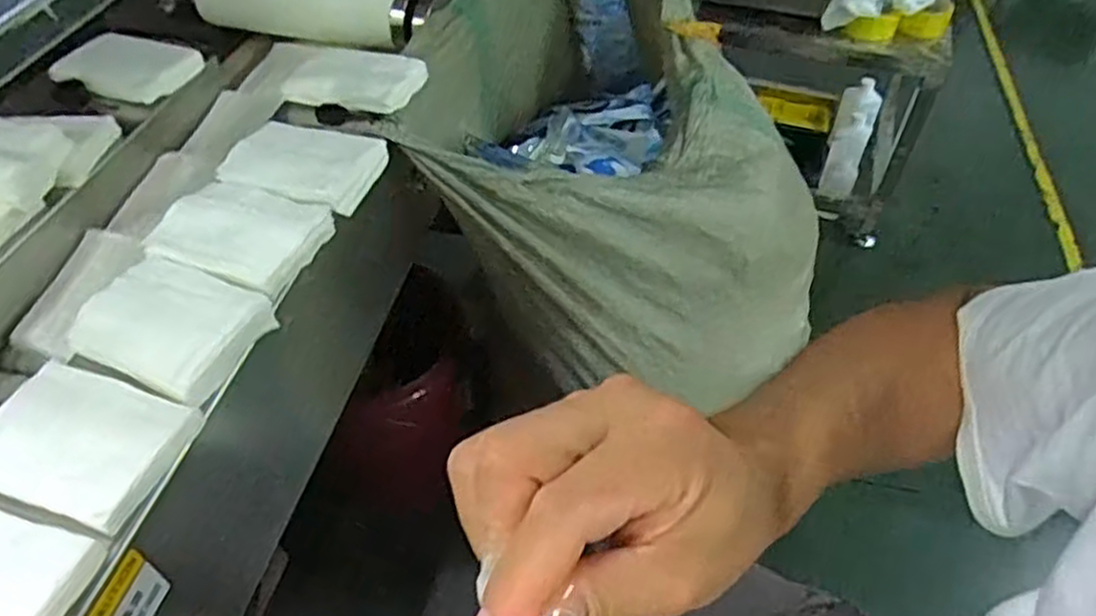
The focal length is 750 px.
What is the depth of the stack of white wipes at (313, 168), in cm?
53.9
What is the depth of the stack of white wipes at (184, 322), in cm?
43.3
